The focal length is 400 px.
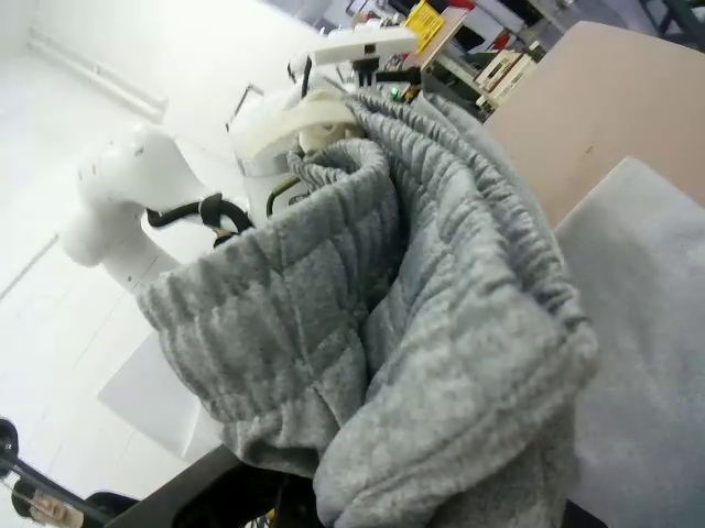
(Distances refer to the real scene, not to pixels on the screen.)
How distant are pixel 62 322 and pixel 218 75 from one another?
281.0cm

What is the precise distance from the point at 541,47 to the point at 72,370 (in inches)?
134.33

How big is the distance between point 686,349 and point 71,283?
3.524m

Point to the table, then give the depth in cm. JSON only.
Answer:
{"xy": [617, 99], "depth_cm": 32.8}

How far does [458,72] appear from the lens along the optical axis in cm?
178.0

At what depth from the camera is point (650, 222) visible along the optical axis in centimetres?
23.4

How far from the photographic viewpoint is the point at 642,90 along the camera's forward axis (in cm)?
29.2

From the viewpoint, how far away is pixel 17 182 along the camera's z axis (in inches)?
101.96

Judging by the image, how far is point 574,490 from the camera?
187mm

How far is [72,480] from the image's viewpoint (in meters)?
1.914

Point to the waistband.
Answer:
(441, 276)

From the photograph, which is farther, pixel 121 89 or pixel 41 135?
pixel 121 89

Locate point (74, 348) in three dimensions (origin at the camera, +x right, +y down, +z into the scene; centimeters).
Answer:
(-207.2, 53.9, 240.9)

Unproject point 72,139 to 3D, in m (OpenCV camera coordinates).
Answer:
(-2.884, -1.396, 3.182)

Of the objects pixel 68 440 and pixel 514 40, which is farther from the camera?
pixel 514 40

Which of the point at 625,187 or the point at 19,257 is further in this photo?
the point at 19,257

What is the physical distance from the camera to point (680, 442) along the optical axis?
0.143 meters

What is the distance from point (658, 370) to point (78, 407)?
3044 millimetres

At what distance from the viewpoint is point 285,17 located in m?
3.293
